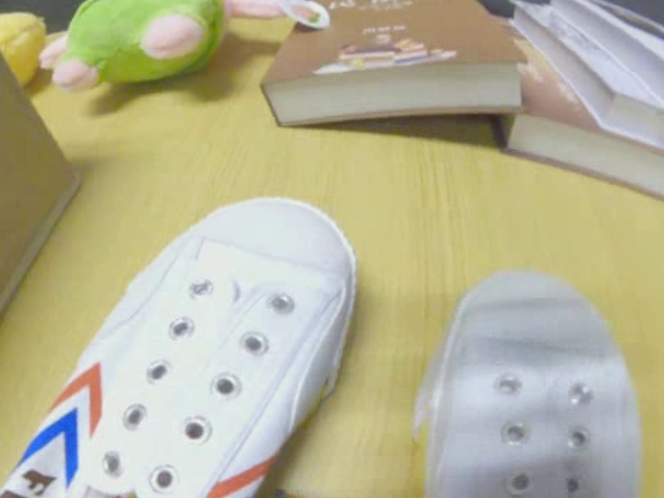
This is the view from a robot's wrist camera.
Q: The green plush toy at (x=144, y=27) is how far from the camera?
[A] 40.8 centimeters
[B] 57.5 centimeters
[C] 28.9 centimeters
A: C
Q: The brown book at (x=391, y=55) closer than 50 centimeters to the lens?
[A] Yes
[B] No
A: A
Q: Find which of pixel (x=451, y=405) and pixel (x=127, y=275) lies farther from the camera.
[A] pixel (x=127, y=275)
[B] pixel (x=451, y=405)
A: A
